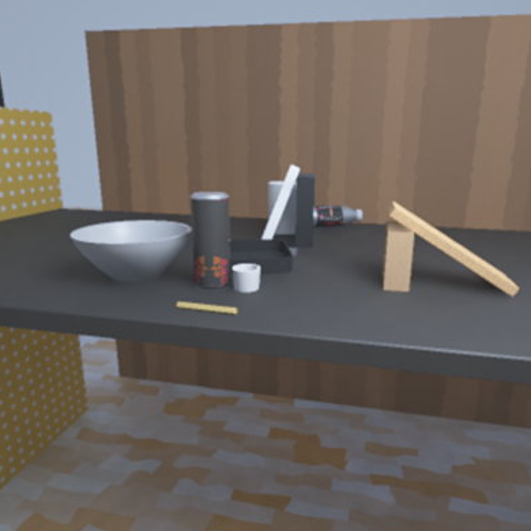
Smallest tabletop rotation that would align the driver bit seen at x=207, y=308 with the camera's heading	73 deg
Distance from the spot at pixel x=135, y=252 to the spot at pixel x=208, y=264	0.10 m
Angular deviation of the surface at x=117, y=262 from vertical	36 deg
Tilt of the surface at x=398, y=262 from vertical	0 deg
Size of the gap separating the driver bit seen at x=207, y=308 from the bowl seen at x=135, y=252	0.10 m
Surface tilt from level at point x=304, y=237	90 deg
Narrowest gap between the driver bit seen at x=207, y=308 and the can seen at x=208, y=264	0.07 m
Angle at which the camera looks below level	16 deg
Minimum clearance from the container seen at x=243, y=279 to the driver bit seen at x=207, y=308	0.08 m
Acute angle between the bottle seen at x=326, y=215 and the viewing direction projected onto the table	78 deg
